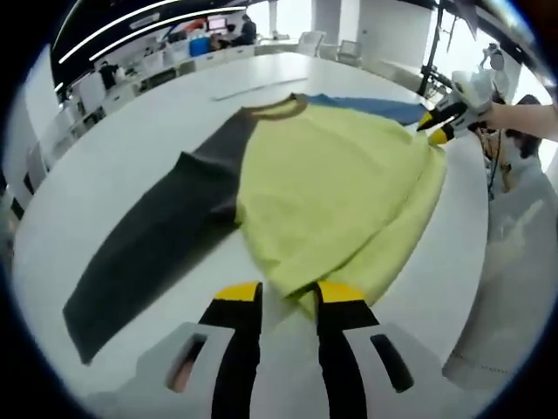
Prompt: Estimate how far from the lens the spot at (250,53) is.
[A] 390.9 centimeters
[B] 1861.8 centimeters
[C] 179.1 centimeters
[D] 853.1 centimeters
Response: C

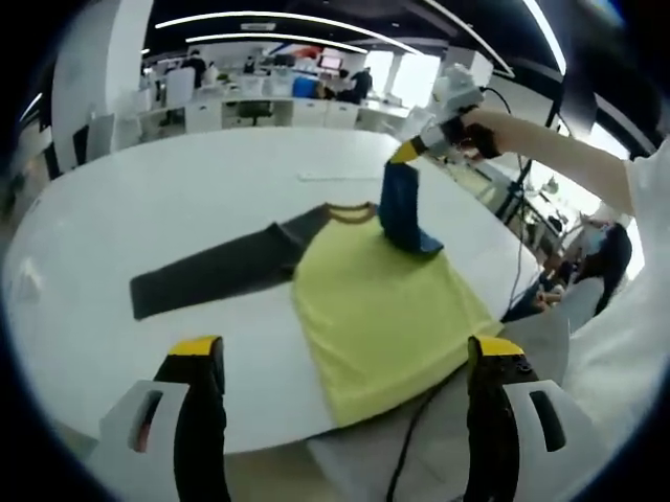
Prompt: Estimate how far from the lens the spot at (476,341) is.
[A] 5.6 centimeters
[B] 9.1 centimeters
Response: B

